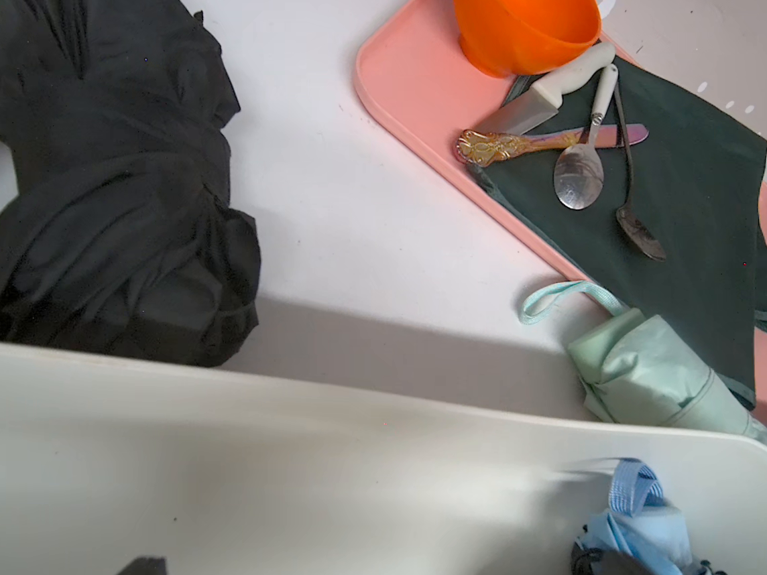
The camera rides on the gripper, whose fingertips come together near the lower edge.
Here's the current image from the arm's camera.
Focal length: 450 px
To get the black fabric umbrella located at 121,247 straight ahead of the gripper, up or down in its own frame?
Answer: up
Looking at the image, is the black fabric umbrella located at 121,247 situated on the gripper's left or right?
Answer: left
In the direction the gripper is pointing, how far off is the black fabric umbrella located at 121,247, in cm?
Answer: roughly 6 centimetres
